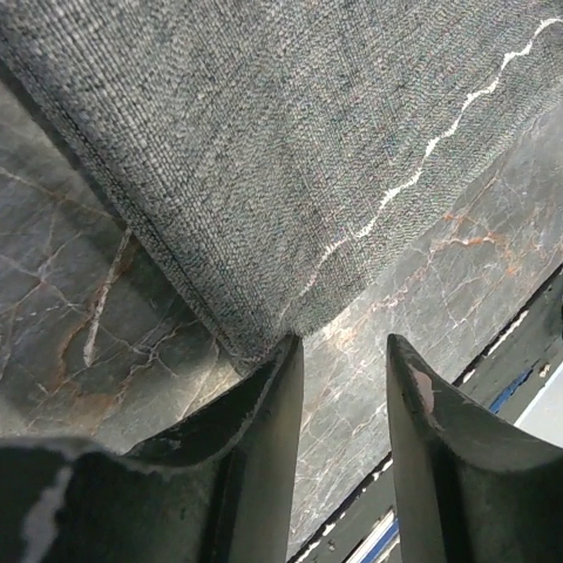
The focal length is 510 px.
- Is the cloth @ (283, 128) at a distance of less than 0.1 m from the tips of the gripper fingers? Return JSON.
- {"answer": true}
